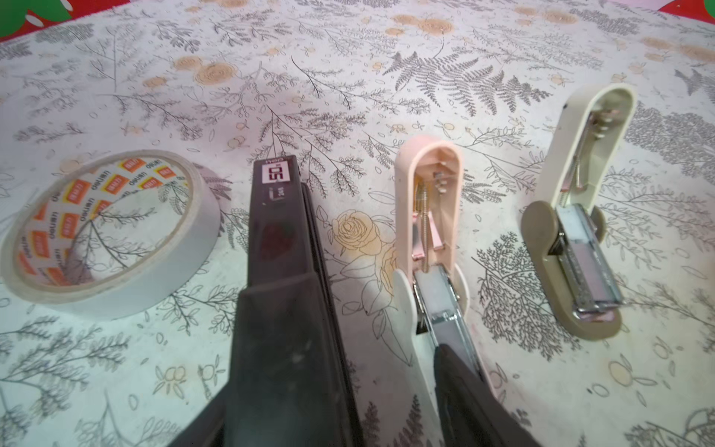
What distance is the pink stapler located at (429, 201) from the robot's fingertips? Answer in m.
Roughly 0.065 m.
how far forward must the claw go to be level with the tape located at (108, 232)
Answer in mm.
Roughly 73 mm.
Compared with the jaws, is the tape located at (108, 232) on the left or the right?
Left.
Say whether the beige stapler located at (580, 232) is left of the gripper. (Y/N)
N.
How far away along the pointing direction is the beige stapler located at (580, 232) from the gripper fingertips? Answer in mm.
Roughly 49 mm.
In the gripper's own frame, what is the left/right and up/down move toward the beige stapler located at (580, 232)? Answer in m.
0.119 m to the right, 0.023 m up.
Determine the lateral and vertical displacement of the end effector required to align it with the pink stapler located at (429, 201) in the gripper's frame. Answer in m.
0.033 m to the right, 0.046 m up.
